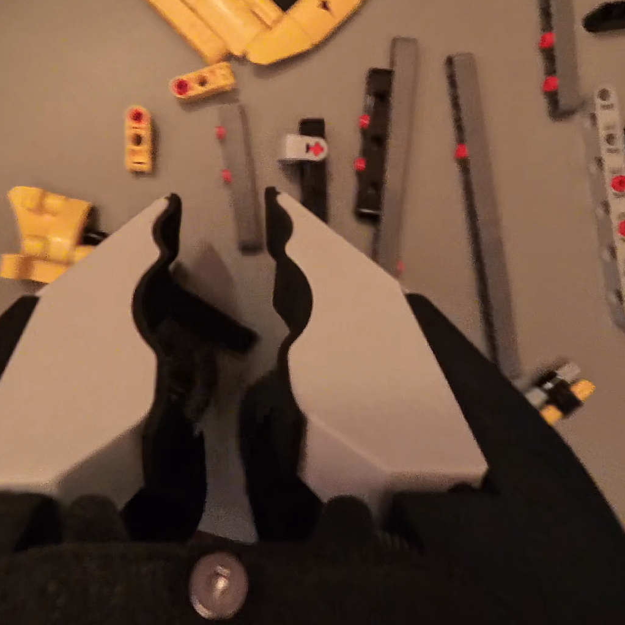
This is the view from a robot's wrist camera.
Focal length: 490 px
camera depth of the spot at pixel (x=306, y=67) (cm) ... 17.5
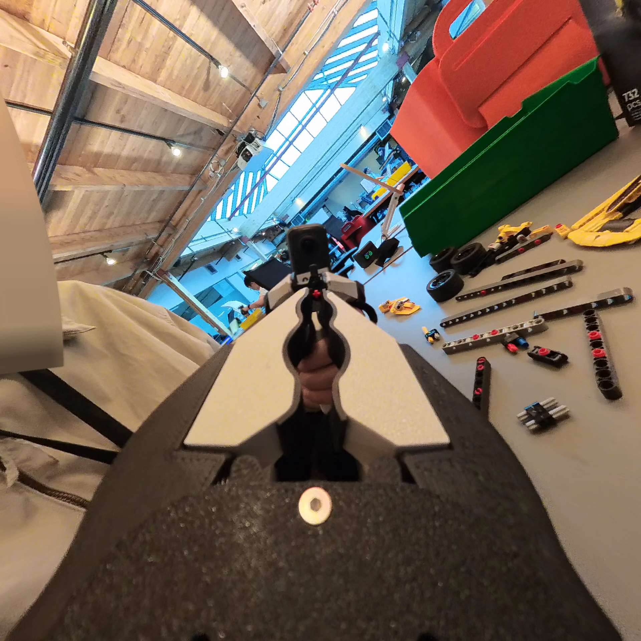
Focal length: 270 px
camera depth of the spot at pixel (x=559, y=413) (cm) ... 15.3
